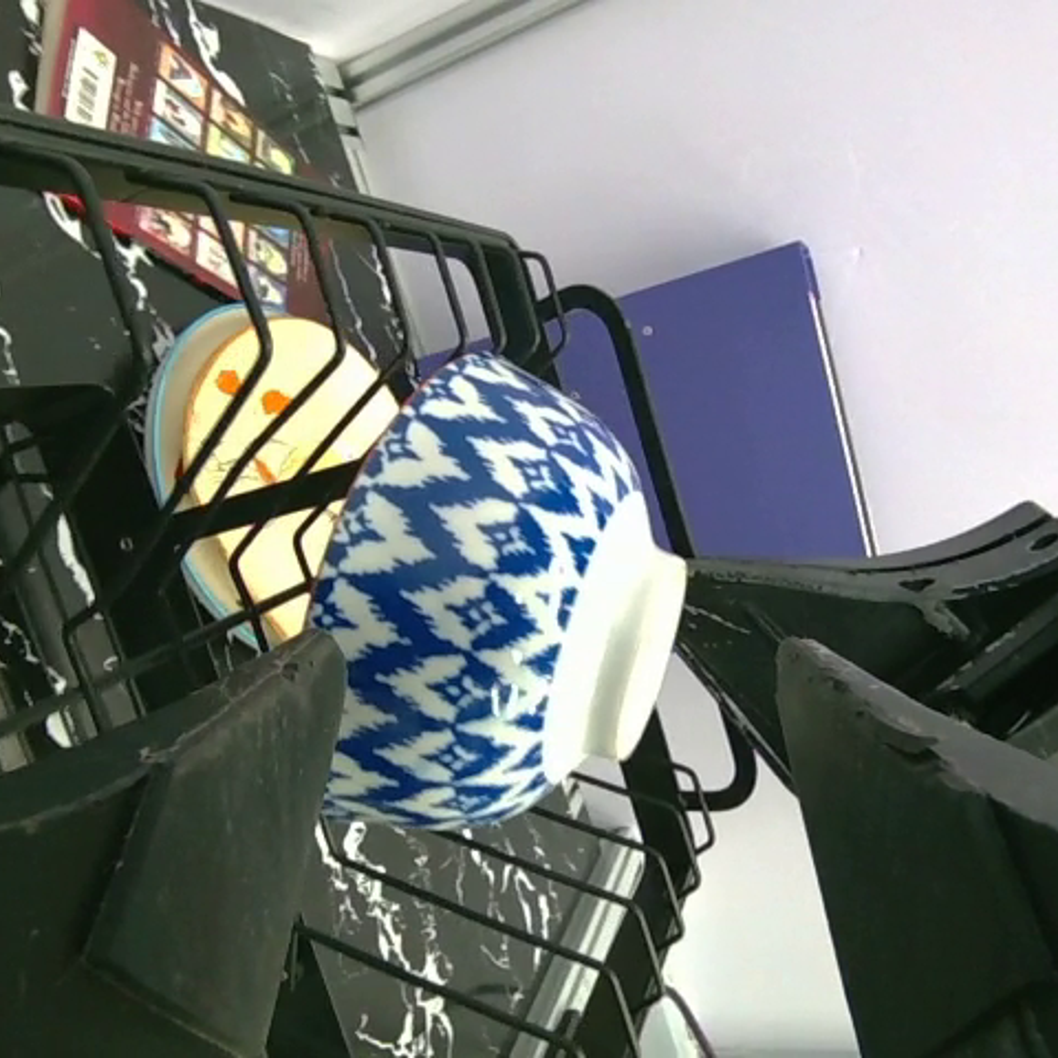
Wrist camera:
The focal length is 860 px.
<question>If the camera rolled a full turn around its lens axis, which side of the image would the cream orange-patterned plate seen at (303,347) be on, left or right?</question>
<answer>Left</answer>
<question>Is more or less of the cream orange-patterned plate seen at (303,347) found on the photo's left half than on its right half?</question>
<answer>More</answer>
